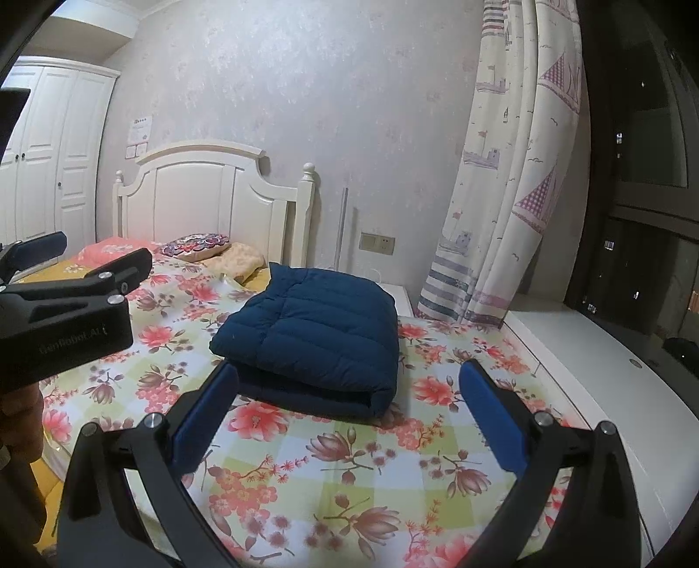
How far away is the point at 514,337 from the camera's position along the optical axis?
0.591m

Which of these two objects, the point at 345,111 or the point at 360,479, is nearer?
the point at 360,479

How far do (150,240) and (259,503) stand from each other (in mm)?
1809

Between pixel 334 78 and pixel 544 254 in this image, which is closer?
pixel 544 254

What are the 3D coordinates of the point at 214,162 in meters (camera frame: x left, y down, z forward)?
(0.730, -0.676, 1.230)

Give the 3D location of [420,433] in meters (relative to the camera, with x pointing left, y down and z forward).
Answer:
(-0.098, 0.200, 0.322)

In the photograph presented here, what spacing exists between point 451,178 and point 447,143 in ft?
0.590

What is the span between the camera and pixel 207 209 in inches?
52.16

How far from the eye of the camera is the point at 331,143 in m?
1.203

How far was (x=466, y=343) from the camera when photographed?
0.585 meters

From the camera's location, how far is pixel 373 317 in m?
0.440

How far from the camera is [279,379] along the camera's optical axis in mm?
335

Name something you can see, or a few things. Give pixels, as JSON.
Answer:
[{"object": "white ledge", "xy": [590, 363]}, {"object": "sailboat curtain", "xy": [507, 175]}]

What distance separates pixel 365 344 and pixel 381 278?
1.051m

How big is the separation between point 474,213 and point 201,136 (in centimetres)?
150.4

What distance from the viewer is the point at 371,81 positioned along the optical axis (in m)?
1.070

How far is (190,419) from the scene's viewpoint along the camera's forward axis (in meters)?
0.071

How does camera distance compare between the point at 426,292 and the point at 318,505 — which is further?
the point at 426,292
